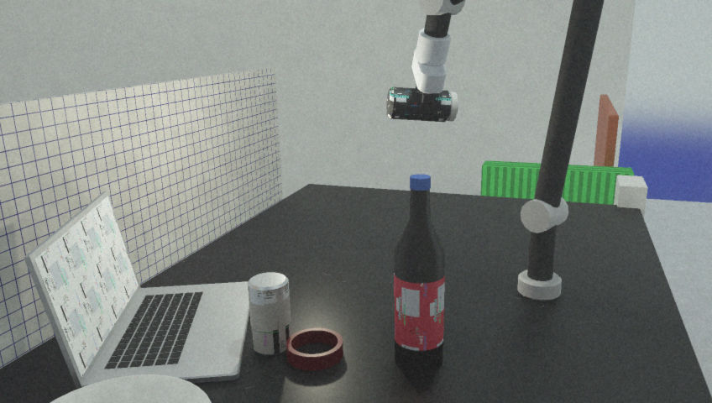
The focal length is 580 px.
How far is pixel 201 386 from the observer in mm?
869

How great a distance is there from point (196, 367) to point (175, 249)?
673 mm

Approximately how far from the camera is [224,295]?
3.756 ft

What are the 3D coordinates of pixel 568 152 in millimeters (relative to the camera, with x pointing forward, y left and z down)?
(1040, -381, -88)

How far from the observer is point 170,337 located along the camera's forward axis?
988 millimetres

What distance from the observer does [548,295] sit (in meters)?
1.109

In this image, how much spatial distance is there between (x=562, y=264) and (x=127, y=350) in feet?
2.951

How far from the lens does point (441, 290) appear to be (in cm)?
86.5

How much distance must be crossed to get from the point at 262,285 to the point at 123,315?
12.76 inches

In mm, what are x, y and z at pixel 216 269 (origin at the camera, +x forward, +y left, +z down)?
(1304, 314, 152)

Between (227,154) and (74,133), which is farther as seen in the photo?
(227,154)

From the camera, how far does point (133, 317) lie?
41.68 inches

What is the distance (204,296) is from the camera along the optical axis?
1139 mm

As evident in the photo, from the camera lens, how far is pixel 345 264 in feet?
4.301

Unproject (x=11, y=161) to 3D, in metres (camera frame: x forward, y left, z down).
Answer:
(1.046, 0.621, -0.072)

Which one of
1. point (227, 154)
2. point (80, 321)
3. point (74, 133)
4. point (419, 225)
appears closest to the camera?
point (419, 225)

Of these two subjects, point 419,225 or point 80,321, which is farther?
point 80,321

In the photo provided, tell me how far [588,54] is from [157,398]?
86.7 cm

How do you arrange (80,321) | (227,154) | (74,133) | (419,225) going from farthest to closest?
(227,154), (74,133), (80,321), (419,225)

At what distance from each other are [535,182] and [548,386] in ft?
4.418

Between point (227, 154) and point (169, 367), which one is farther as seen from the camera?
point (227, 154)

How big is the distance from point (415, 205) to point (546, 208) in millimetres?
344

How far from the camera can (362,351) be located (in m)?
0.954
